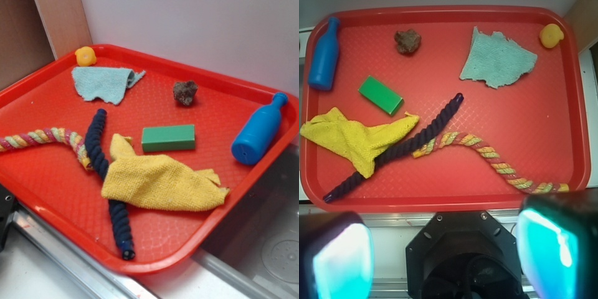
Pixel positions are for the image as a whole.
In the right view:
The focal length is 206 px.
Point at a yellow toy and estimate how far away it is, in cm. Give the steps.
Position in the image: (552, 35)
Edge pixels: (541, 44), (559, 27)
Apparent size = √((559 - 541)² + (44 - 27)²) = 25 px
Actual size ≈ 3.7 cm
Depth = focal length · actual size / apparent size = 206 · 3.7 / 25 = 30.5 cm
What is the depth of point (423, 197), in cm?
29.6
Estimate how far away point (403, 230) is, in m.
0.300
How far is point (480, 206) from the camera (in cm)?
28.1
